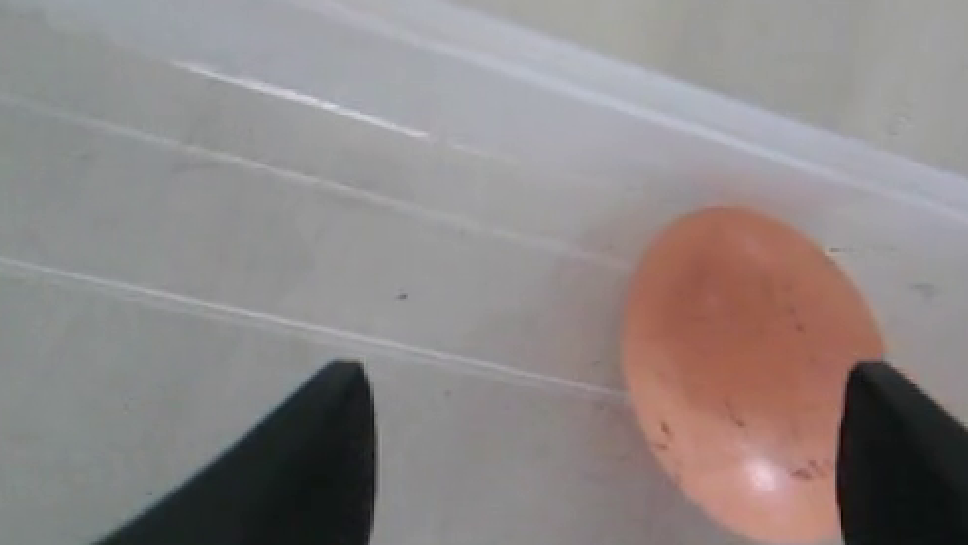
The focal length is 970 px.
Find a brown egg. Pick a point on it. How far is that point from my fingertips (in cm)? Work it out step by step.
Where the fingertips would meet: at (619, 427), depth ≈ 12.0 cm
Brown egg: at (749, 329), depth ≈ 15.6 cm
Forward = object depth − fingertip depth = 15.6 − 12.0 = 3.6 cm
Right of the fingertips ≈ 2.1 cm
Down from the fingertips ≈ -0.6 cm
Distance = √(forward² + right² + down²) = √(3.6² + 2.1² + (-0.6)²) = 4.2 cm
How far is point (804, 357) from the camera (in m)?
0.16
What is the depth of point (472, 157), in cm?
18.5
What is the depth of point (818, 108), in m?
0.21
